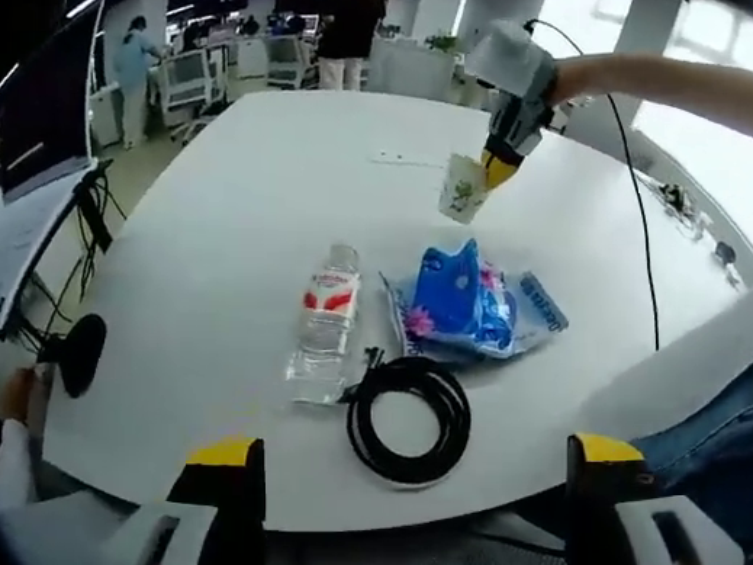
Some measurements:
The paper cup at [466, 192] or the untouched bottle at [330, 301]: which one is farther away from the camera? the paper cup
What gripper opening do I need for the untouched bottle at [330, 301]? 2 inches
How much distance separates the camera from the blue tissue pack at [462, 310]? 12 inches
